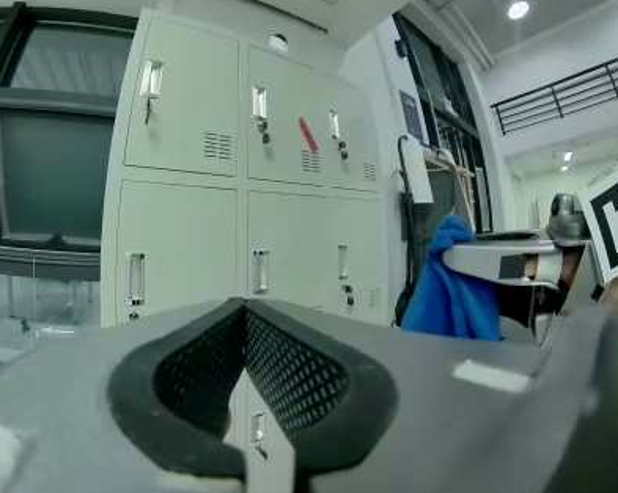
### Measure how much further back pixel 320,236 is relative to pixel 209,156. Use cm. Tell me briefly.
Subtracting the depth of pixel 209,156 from that of pixel 320,236 gives 23.0cm.

### How far is pixel 19,186 from where the picture was taken? Use cm. Tell me briefly.
Pixel 19,186 has a depth from the camera of 57.4cm.

### What's the spatial distance between pixel 320,236 and pixel 433,220? Use cm. Tell me briefly.
In the real scene, pixel 320,236 and pixel 433,220 are separated by 119.5cm, point to point.

